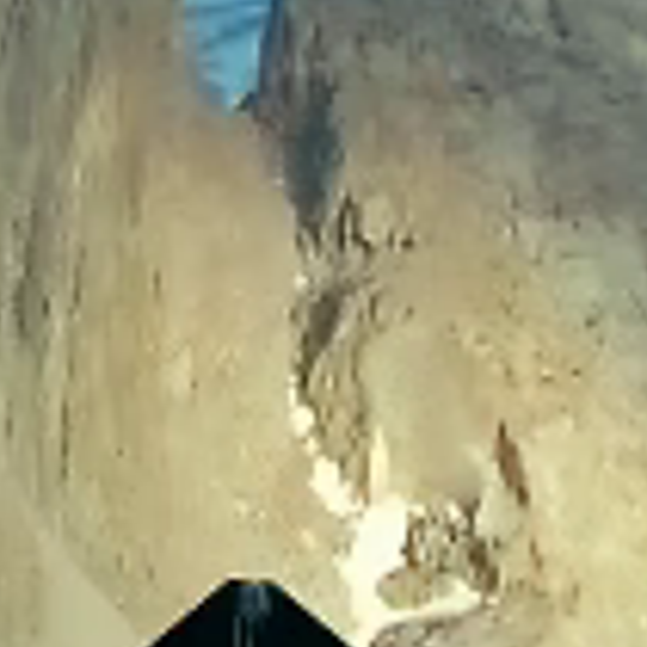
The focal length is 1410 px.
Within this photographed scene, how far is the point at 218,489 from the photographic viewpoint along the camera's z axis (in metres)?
0.418

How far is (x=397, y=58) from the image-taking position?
41.1 cm

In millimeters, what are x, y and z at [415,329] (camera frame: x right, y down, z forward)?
(26, 2, 405)

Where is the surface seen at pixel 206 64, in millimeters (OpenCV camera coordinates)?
(-35, -77, 431)

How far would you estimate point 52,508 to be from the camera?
1.433 ft

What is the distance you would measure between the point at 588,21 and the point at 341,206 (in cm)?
8.3

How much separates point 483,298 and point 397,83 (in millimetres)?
66

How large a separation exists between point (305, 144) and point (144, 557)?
0.133 m

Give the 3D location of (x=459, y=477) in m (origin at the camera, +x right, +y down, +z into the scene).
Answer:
(0.038, 0.043, 0.398)

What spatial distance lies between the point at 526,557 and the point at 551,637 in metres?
0.023

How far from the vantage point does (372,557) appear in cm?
40.3

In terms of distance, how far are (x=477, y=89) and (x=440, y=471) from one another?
10.7 centimetres

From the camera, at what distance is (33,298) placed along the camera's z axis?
1.451 feet

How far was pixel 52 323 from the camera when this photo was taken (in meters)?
0.440

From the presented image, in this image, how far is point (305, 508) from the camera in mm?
408

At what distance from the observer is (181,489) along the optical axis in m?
0.421

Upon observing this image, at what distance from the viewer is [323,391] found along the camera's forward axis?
41.2 centimetres

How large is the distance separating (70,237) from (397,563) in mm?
143
